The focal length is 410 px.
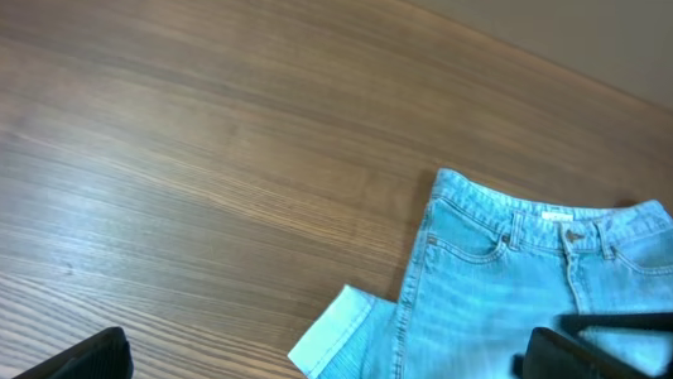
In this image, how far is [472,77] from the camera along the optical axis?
0.582 m

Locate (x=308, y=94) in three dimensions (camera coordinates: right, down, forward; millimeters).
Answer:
(-34, -117, 508)

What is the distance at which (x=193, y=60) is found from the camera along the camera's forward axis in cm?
48.5

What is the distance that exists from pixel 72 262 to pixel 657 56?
2.525 ft

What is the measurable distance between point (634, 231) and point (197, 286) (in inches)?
21.62

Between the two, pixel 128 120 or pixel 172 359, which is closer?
pixel 172 359

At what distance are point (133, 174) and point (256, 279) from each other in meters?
0.168

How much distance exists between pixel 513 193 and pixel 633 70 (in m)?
0.288

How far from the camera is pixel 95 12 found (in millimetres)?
475

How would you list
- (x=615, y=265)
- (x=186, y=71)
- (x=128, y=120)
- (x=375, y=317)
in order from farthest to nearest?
(x=615, y=265) > (x=186, y=71) > (x=128, y=120) > (x=375, y=317)

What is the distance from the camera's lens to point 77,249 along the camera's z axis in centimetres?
38.4

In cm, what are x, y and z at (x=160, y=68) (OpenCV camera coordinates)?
(-20.1, -13.8, 47.1)

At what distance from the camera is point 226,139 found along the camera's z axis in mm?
460

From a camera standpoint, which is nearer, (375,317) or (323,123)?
(375,317)

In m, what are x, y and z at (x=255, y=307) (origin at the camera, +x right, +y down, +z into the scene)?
(-0.081, 0.119, 0.406)

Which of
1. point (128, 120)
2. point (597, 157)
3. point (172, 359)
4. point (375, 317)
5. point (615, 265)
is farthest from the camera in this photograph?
point (597, 157)

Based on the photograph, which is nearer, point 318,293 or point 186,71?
point 318,293

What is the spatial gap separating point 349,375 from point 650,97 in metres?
0.637

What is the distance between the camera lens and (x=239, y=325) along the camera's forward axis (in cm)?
39.7

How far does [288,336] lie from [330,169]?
19.0 centimetres

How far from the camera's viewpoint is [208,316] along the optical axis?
1.289 feet

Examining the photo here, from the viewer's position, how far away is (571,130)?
595 millimetres

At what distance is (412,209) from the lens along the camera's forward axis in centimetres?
48.8
